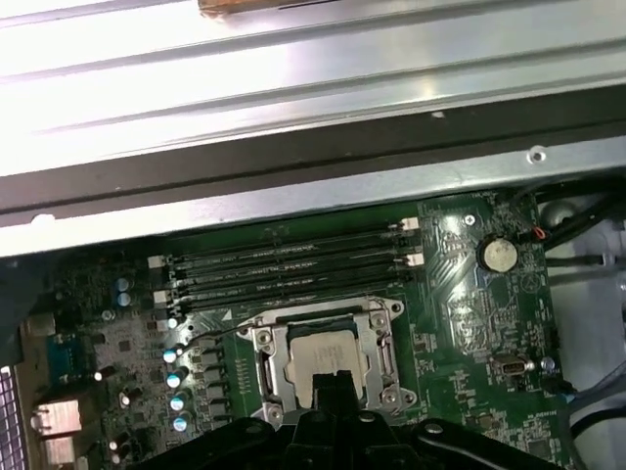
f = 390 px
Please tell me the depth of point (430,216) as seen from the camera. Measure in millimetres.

237 mm

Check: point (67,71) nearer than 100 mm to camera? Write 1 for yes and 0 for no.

0

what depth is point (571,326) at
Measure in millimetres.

250 mm

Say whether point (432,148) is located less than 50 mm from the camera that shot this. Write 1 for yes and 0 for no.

0

